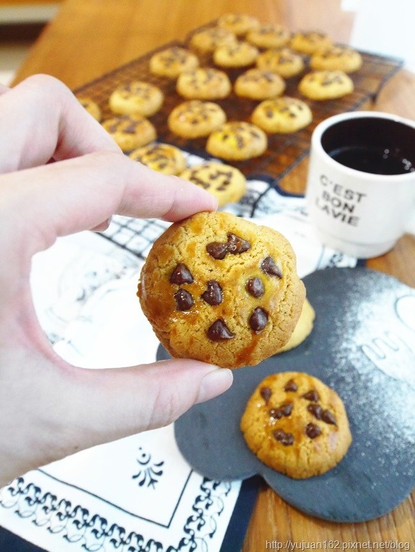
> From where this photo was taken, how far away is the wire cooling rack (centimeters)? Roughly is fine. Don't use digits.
Sixty-two centimetres
